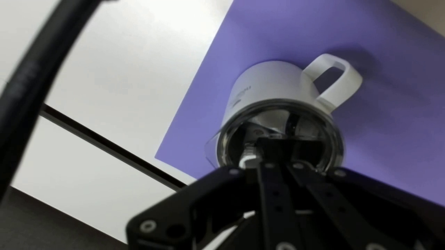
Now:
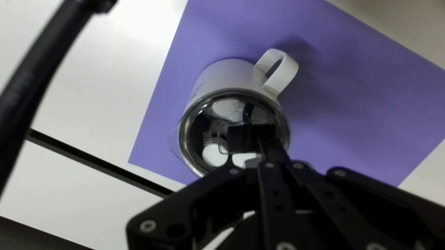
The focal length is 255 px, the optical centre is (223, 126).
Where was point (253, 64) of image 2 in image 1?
[301, 68]
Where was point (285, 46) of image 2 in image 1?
[340, 52]
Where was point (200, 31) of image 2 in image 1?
[246, 28]
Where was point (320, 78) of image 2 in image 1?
[375, 91]
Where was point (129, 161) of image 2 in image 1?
[156, 157]
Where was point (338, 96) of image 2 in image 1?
[392, 112]
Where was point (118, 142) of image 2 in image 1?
[147, 136]
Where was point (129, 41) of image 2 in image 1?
[169, 34]
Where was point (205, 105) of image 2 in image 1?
[249, 116]
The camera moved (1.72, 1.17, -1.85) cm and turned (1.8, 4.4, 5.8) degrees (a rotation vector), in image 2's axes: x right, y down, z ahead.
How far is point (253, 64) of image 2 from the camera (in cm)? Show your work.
Match in image 1: (301, 68)
Lens distortion: small
Corrected for the turn = (301, 68) rotated by (-1.8, -4.4, -5.8) degrees = (274, 71)
Disparity in x = 274 − 253 = 21 px
Pixels from centre = 274 − 223 = 51 px
Depth = (focal length × move right − pixels from centre × move ahead) / disparity = (255 × 1.72 − 51 × (-1.85)) / 21 = (438.6 − (-94.35)) / 21 = 532.95 / 21 = 25.4 cm
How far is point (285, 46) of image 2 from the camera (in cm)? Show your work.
Match in image 1: (340, 52)
Lens distortion: small
Corrected for the turn = (340, 52) rotated by (-1.8, -4.4, -5.8) degrees = (309, 53)
Disparity in x = 309 − 285 = 24 px
Pixels from centre = 309 − 223 = 86 px
Depth = (focal length × move right − pixels from centre × move ahead) / disparity = (255 × 1.72 − 86 × (-1.85)) / 24 = (438.6 − (-159.1)) / 24 = 597.7 / 24 = 24.9 cm
